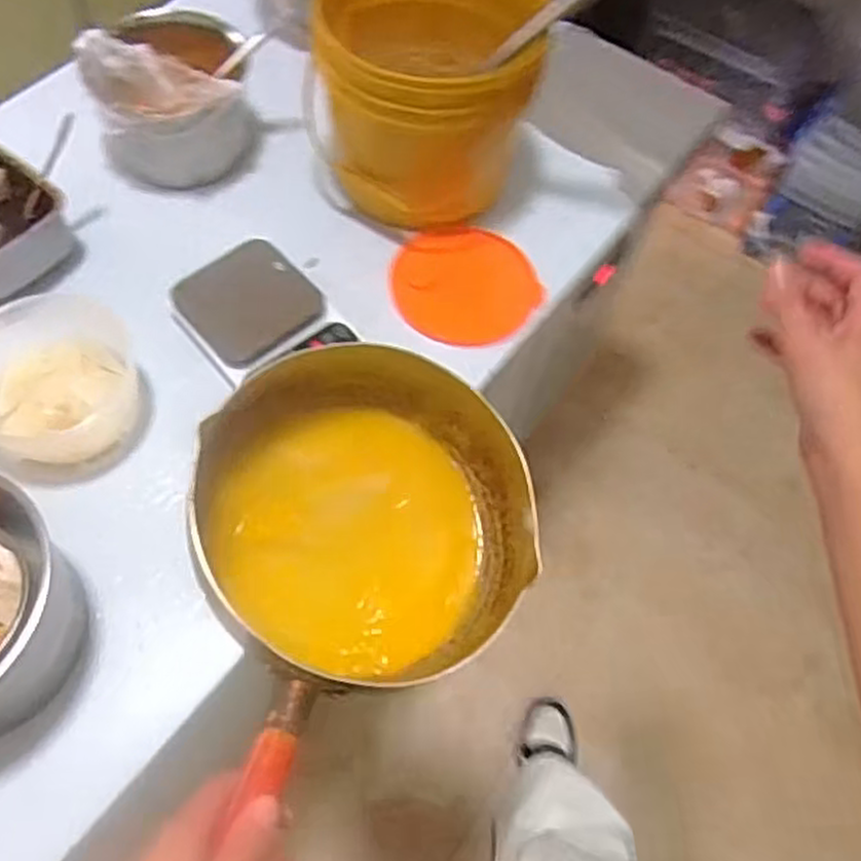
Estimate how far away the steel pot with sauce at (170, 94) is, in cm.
86.0
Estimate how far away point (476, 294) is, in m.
0.82
